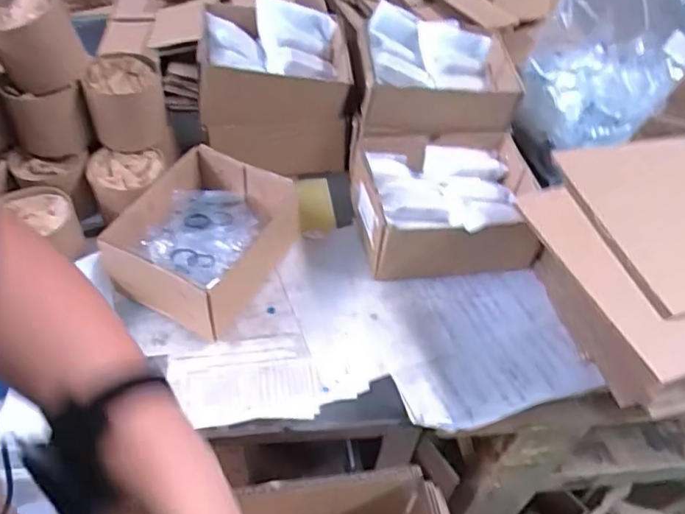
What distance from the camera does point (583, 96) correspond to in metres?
0.77

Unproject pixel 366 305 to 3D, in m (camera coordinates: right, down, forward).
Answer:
(0.026, 0.055, 0.653)

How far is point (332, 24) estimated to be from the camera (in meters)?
0.78

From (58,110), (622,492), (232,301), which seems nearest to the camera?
(232,301)

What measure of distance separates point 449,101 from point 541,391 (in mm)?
347

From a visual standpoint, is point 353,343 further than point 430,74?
No

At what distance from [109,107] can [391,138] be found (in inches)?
13.50

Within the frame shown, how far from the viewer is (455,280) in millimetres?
698

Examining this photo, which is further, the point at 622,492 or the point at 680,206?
the point at 622,492

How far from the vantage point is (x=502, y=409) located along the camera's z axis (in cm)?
59.3

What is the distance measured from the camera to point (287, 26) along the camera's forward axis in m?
0.76

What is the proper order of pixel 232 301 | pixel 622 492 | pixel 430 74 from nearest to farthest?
1. pixel 232 301
2. pixel 430 74
3. pixel 622 492

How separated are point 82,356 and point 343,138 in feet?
1.70

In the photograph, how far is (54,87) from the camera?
0.64 meters

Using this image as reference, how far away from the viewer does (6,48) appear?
59.8 cm

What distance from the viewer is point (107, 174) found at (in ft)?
2.21

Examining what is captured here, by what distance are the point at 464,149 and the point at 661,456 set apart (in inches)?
18.71

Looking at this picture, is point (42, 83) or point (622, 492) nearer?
point (42, 83)

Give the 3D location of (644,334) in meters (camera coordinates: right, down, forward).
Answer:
(0.248, 0.065, 0.502)

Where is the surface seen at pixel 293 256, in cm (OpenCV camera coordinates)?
(-5.8, 0.0, 67.7)

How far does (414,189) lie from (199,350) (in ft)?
1.05

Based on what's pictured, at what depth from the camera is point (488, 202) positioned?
2.348ft

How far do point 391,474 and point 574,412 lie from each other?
0.28 metres
